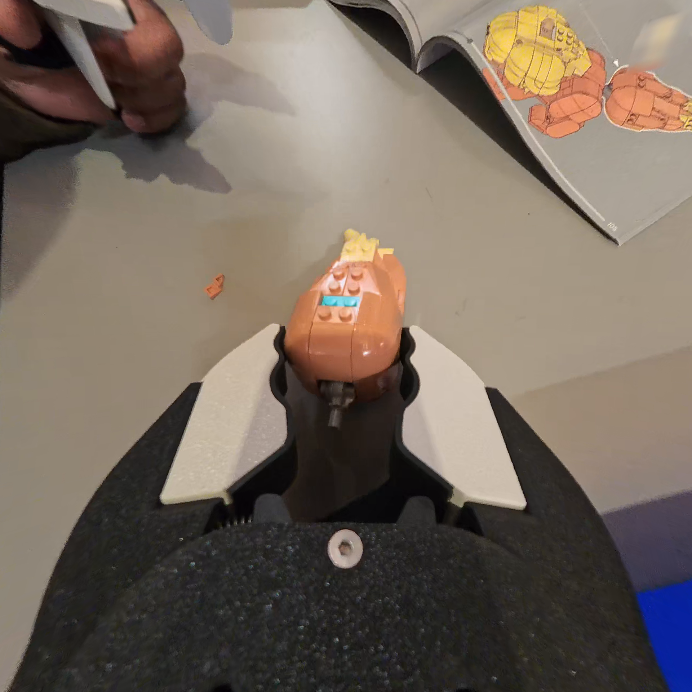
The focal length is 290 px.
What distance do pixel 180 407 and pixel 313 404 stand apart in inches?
3.16

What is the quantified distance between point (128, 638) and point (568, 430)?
0.17 m

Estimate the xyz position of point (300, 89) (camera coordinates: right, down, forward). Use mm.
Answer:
(-34, -191, 216)

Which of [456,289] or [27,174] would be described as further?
[27,174]

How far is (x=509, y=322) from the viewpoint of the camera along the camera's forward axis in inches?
6.10

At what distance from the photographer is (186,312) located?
0.18 metres

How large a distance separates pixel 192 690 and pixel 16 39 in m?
0.27

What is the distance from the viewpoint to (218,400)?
0.277 ft

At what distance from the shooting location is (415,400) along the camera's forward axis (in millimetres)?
87

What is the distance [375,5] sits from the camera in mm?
200

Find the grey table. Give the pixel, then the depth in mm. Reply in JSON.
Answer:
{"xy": [112, 374], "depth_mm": 174}

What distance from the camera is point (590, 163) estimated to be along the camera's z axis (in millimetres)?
167

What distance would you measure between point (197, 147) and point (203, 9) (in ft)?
0.24

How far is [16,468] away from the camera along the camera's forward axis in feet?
0.54

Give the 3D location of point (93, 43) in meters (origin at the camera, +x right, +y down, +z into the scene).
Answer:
(-0.140, -0.168, 0.161)

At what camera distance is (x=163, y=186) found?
0.21 metres

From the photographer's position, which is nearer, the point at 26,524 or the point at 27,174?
the point at 26,524

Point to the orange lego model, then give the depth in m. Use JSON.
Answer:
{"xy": [346, 322], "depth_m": 0.107}

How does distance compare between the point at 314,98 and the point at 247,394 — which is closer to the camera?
the point at 247,394
